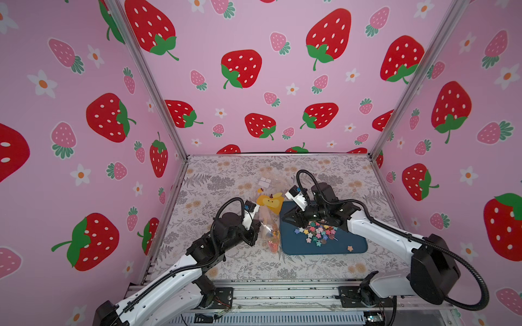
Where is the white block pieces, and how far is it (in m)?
(263, 182), 1.069 m
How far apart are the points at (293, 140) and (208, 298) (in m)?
0.90
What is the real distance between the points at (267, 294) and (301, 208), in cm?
37.3
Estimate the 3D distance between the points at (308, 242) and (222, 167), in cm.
64.8
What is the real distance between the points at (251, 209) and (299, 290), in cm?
40.7
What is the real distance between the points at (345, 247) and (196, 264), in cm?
63.9
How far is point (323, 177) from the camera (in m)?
1.14
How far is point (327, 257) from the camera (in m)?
0.86
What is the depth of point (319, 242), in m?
0.88
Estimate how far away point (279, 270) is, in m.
0.82
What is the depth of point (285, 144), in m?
1.23
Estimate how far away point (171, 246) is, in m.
0.89
